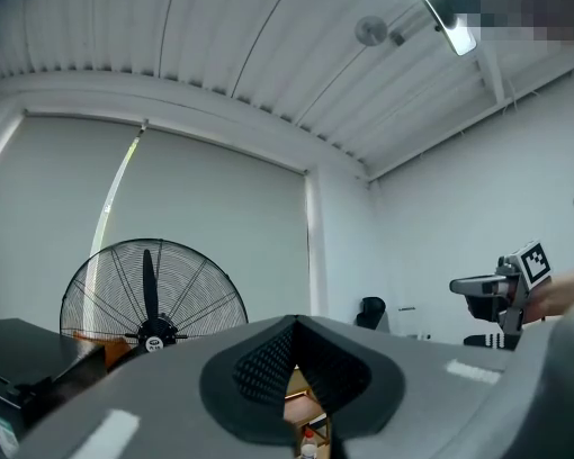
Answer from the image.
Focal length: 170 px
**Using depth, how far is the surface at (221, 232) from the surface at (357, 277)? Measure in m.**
1.33 metres.

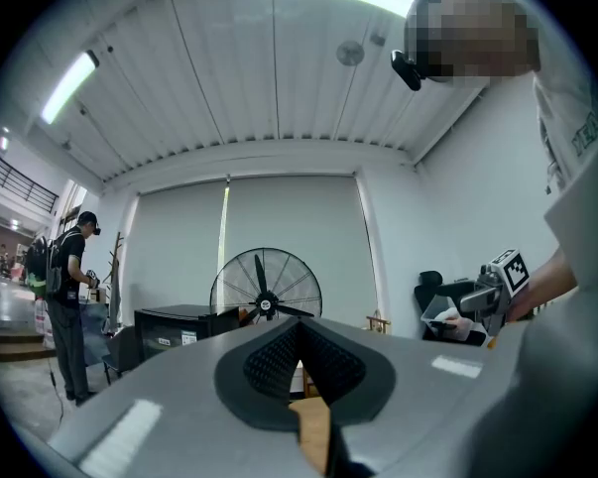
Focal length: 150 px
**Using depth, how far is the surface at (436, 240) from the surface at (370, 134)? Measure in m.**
1.63 metres.

